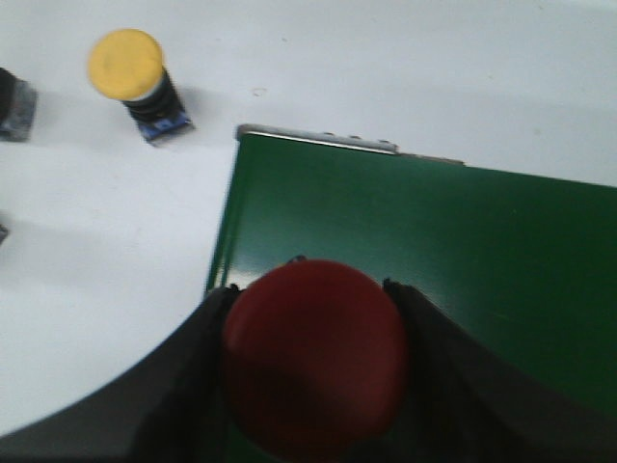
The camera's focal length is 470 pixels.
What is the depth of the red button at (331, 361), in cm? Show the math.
Real size ≈ 3.7 cm
Endpoints: (224, 361), (405, 361)
Apparent size = 405 - 224 = 181 px
Distance from the camera = focal length × real size / apparent size = 470 × 3.7 / 181 = 9.6 cm
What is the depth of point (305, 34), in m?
0.318
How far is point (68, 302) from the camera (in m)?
0.283
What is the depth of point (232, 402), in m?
0.095
